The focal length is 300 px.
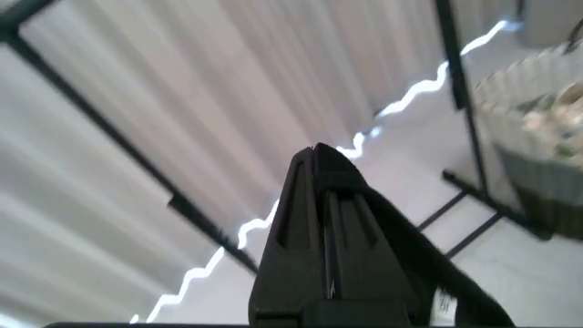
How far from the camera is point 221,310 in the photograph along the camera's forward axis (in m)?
1.28

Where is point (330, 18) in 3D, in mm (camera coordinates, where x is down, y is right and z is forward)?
(-594, 160, 1193)

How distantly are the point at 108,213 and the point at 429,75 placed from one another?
166.1 cm

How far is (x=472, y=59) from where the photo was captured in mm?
1600

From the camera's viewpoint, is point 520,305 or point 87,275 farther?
point 87,275

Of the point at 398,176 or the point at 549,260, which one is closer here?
the point at 549,260

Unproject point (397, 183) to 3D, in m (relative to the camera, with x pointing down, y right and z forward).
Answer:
(0.075, 0.471, 1.310)

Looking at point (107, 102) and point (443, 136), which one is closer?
point (107, 102)

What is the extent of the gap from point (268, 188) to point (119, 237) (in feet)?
2.19

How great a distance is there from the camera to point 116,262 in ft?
4.11

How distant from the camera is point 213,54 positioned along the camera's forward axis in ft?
3.52

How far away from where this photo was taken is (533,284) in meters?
0.83

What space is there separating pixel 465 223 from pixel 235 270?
3.253ft

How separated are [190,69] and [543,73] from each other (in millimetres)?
1083

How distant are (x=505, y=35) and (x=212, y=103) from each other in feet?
5.09

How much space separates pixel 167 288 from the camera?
1454mm

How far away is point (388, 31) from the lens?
4.398ft

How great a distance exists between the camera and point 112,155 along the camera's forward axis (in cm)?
106.9

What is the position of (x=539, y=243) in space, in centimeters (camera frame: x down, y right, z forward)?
(23.0, 74.7, 89.1)

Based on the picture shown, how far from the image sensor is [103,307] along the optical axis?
1.33 m

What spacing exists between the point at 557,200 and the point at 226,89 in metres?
1.09
